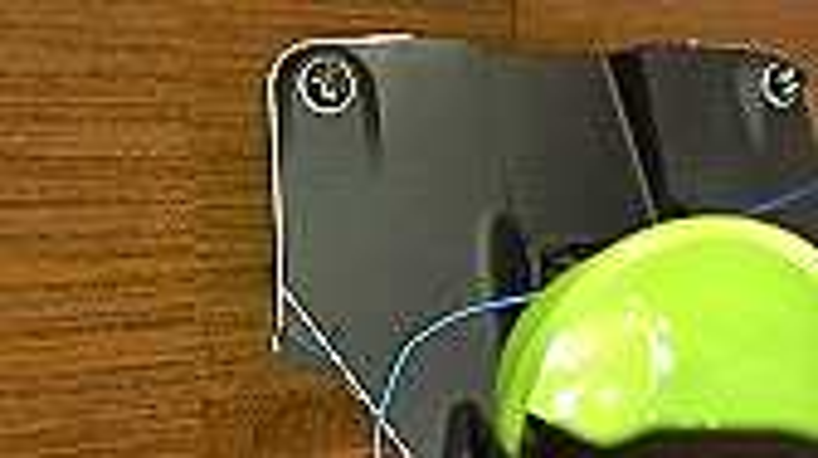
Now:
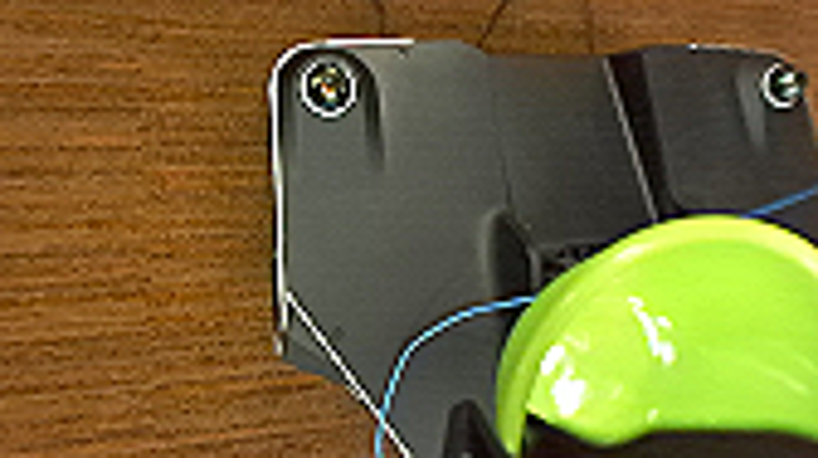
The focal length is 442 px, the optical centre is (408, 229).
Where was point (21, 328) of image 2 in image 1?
[20, 414]
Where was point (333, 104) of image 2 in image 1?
moved
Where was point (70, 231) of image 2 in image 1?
[70, 312]
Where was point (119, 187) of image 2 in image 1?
[120, 265]
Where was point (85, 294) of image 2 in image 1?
[85, 377]
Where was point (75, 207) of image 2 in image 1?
[75, 287]
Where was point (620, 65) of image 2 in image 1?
on the gripper
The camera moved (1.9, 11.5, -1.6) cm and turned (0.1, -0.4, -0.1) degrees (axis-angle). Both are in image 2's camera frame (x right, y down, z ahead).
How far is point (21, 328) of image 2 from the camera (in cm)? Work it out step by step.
Match in image 1: (20, 414)
Lens distortion: small
Without the rotation = (20, 414) rotated by (-0.1, 0.4, 0.1) degrees = (25, 413)
Shift in y = 413 - 328 = 85 px
Pixels from centre = 413 - 229 = 184 px
Depth = (focal length * move down - pixels from centre * move ahead) / shift = (442 * 11.5 - 184 * (-1.6)) / 85 = (5083 - (-294.4)) / 85 = 5377.4 / 85 = 63.3 cm
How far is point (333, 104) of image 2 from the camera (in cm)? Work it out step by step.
Match in image 1: it moved, so can't triangulate
Depth ≈ 43.6 cm
